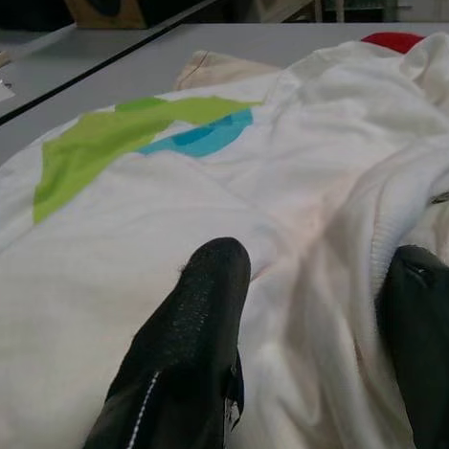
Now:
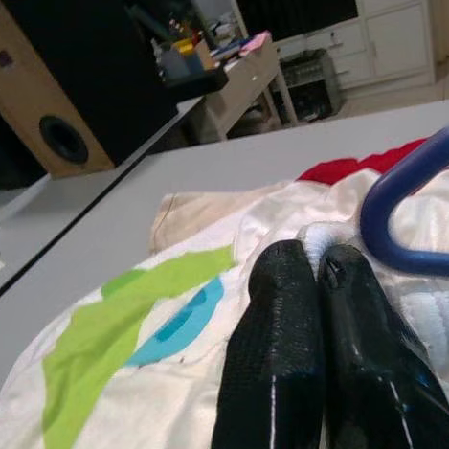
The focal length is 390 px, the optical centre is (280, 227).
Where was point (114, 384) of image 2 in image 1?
[121, 162]
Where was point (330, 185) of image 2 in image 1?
[394, 51]
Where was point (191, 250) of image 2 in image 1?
[219, 95]
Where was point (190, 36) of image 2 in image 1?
out of view
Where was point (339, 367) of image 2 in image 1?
on the gripper
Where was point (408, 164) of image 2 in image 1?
moved
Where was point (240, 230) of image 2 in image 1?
[277, 84]
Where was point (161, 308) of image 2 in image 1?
[179, 127]
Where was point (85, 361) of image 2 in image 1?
[89, 154]
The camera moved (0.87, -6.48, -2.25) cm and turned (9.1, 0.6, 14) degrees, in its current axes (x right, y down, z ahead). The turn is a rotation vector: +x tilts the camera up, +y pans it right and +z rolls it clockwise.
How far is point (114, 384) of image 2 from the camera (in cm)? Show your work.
Match in image 1: (121, 162)
Lens distortion: small
Without the rotation = (121, 162) rotated by (-9.1, -0.6, -14) degrees = (114, 264)
Disparity in y = 264 − 384 = -120 px
Pixels from centre = 264 − 227 = 37 px
Depth = (focal length × move down − pixels from centre × move ahead) / disparity = (390 × (-6.48) − 37 × (-2.25)) / (-120) = (-2527.2 − (-83.25)) / (-120) = -2443.95 / (-120) = 20.4 cm
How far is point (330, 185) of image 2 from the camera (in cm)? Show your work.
Match in image 1: (394, 51)
Lens distortion: small
Without the rotation = (394, 51) rotated by (-9.1, -0.6, -14) degrees = (347, 101)
Disparity in y = 101 − 185 = -84 px
Pixels from centre = 101 − 227 = -126 px
Depth = (focal length × move down − pixels from centre × move ahead) / disparity = (390 × (-6.48) − (-126) × (-2.25)) / (-84) = (-2527.2 − 283.5) / (-84) = -2810.7 / (-84) = 33.5 cm
